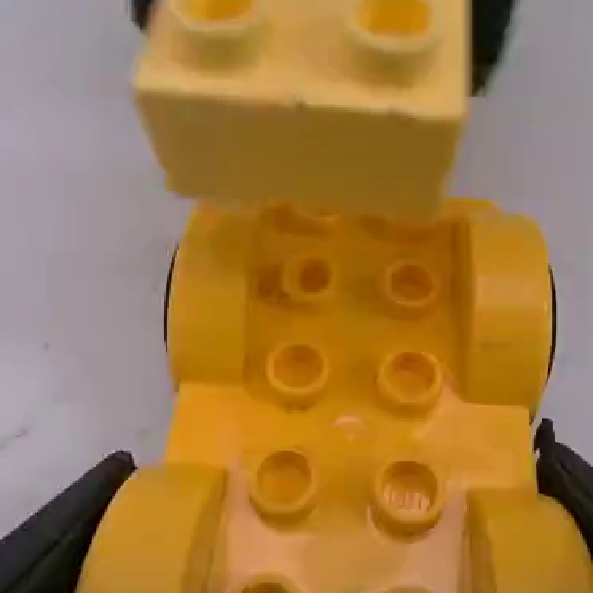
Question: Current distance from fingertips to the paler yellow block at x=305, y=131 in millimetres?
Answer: 58 millimetres.

